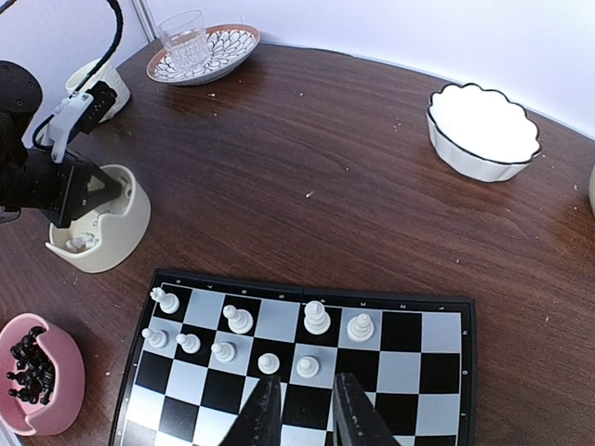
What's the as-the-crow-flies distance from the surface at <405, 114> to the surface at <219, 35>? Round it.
40cm
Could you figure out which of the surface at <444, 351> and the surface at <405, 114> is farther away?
the surface at <405, 114>
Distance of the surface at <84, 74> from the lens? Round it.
43cm
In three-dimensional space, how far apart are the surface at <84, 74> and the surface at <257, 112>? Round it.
35cm
